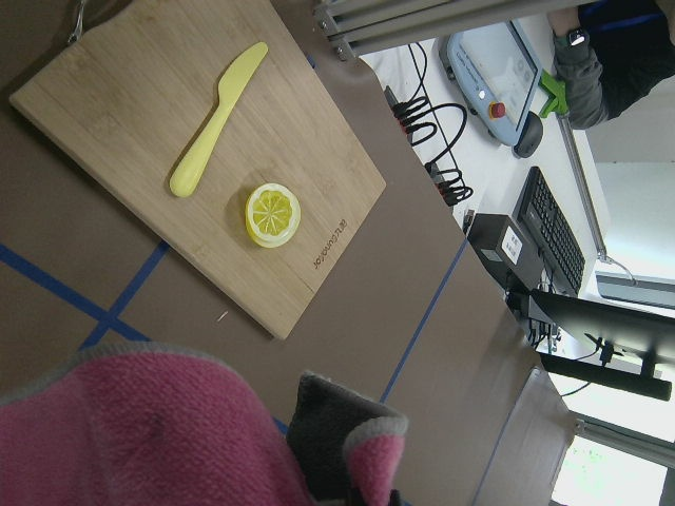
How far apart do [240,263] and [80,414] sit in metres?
0.339

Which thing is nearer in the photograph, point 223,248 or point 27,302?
point 27,302

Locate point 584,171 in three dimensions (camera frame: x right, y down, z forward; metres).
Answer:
(0.691, -0.237, 1.373)

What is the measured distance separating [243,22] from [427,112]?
0.391 m

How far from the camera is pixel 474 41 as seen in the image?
0.891m

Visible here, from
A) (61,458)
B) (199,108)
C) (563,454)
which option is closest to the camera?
(61,458)

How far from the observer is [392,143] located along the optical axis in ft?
2.109

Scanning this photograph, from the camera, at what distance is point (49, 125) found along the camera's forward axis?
1.161ft

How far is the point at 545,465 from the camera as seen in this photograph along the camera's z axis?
1157mm

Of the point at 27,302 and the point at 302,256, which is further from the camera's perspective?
the point at 302,256

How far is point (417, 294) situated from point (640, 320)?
15.67 inches

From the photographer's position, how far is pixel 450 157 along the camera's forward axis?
87.7 cm

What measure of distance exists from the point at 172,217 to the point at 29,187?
108mm

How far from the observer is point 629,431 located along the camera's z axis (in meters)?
1.349

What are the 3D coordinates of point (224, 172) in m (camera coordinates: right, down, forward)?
(-0.106, -0.078, 0.457)

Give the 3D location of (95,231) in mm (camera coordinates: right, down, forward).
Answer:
(-197, -20, 399)

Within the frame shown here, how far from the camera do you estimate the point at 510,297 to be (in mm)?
1116

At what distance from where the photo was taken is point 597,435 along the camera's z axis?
1312mm

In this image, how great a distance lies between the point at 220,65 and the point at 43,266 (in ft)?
0.743

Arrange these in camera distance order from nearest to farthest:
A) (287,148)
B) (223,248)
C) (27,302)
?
(27,302) → (223,248) → (287,148)

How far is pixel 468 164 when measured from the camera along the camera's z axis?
963mm

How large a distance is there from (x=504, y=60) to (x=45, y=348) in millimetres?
934

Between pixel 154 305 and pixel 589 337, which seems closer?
pixel 154 305
